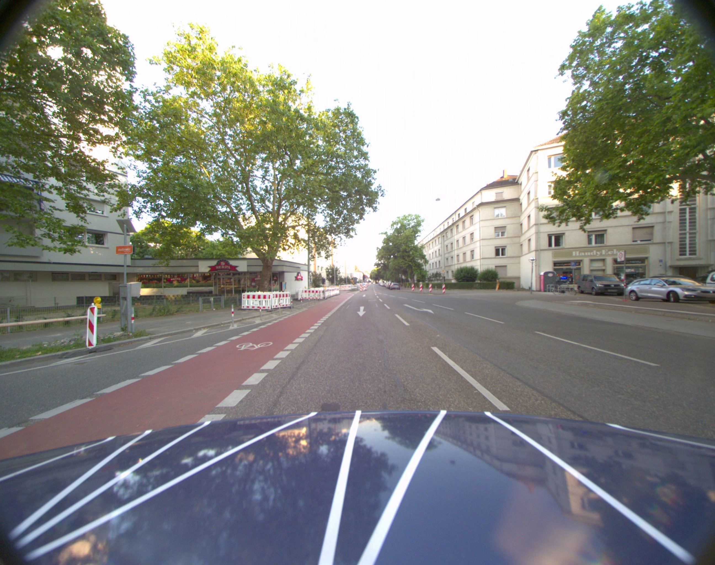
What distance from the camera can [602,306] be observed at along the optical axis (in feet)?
44.7

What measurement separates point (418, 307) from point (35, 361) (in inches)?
592

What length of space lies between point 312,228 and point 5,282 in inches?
909

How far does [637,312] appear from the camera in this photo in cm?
1137

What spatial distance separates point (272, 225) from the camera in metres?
15.4

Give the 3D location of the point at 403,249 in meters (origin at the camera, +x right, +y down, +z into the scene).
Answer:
(9.51, -7.71, 53.77)

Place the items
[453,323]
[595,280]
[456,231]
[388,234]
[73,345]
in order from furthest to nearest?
[388,234], [456,231], [595,280], [453,323], [73,345]

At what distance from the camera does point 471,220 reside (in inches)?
1735

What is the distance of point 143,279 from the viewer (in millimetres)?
24752

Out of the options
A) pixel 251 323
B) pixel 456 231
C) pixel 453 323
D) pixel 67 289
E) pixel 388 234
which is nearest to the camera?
pixel 453 323

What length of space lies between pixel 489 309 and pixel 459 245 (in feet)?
130

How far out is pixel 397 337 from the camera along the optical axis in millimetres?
7589

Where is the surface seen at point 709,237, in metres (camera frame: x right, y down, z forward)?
(33.19, -4.50, 23.74)

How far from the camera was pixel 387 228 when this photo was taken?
54981mm

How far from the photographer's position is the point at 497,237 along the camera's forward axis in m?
38.7

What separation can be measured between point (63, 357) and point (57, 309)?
55.3ft

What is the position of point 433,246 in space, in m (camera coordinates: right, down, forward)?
(21.64, -11.32, 72.73)

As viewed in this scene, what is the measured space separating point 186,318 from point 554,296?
2832 cm

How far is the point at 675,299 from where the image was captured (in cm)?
1333

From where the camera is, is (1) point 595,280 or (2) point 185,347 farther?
(1) point 595,280

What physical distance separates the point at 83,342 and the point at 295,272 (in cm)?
2044

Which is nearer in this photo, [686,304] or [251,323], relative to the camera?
[251,323]

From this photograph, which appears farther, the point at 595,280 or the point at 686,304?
the point at 595,280
